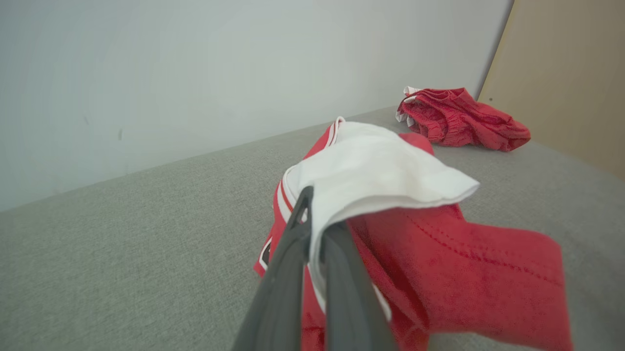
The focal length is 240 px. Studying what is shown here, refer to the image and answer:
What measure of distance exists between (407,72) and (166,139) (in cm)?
66.6

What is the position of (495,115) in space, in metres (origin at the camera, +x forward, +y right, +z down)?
(0.313, 0.247, -0.097)

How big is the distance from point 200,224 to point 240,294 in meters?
0.080

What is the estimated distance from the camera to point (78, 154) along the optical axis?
352 mm

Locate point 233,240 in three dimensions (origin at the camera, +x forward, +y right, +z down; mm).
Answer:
(198, -69, 46)

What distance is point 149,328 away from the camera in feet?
0.464

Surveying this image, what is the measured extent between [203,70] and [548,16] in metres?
1.157

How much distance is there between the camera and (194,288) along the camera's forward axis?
164mm

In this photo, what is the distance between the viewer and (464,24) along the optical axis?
740mm

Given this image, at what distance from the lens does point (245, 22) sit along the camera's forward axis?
1.308 ft

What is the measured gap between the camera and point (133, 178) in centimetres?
26.5

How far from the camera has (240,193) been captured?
24.6cm

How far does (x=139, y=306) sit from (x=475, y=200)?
319 mm

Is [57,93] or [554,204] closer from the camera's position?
[554,204]

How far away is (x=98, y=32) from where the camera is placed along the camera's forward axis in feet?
0.982

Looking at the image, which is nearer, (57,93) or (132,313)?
(132,313)

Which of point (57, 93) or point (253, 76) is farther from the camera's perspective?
point (253, 76)
